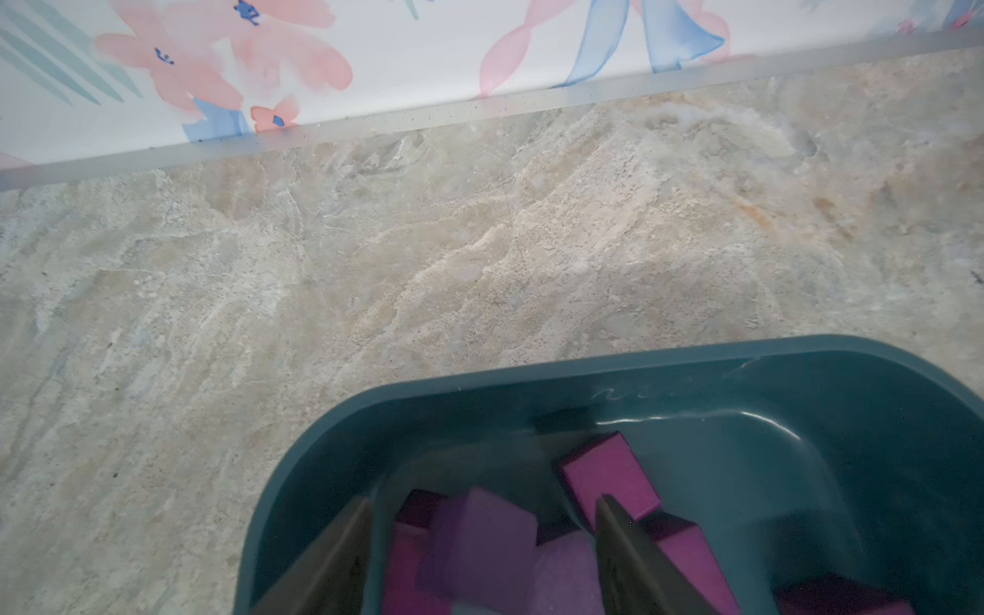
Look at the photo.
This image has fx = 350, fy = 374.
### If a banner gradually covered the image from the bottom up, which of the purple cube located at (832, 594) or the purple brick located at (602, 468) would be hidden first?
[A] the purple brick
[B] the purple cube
B

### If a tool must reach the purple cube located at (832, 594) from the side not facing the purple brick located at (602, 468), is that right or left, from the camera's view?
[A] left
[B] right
B

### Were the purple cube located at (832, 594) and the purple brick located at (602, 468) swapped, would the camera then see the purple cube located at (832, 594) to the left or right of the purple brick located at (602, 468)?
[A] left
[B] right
A

